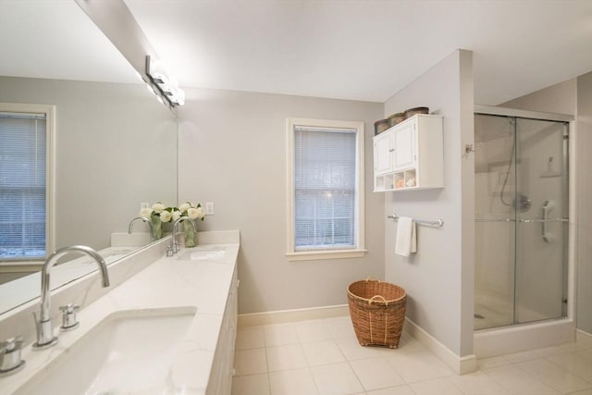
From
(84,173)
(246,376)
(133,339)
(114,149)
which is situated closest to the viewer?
(133,339)

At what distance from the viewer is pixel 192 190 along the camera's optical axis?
211cm

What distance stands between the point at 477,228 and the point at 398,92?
1.50 metres

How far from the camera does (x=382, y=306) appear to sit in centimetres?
177

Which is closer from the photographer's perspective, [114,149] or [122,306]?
[122,306]

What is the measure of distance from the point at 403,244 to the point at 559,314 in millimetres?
1553

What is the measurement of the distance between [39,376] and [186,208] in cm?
148

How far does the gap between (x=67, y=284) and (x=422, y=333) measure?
2378 mm

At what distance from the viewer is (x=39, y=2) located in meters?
0.78

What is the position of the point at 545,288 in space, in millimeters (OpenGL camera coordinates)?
(2323, -845, -2062)

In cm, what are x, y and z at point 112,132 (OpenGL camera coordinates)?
(-98, 35, -118)

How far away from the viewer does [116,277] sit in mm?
1104

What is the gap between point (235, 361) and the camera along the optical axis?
1711 mm

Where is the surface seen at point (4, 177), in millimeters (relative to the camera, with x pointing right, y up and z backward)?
(-874, 61, -663)

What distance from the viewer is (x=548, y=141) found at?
6.73ft

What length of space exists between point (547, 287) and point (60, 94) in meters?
3.69

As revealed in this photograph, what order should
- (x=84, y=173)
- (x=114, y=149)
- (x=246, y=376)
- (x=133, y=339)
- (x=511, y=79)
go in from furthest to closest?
1. (x=511, y=79)
2. (x=246, y=376)
3. (x=114, y=149)
4. (x=84, y=173)
5. (x=133, y=339)

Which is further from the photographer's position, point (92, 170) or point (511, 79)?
point (511, 79)

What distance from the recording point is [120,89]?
1260 millimetres

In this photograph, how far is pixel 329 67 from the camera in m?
1.82

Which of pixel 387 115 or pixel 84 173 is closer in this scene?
pixel 84 173

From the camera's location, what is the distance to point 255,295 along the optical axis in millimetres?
2217

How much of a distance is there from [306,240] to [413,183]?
118 centimetres
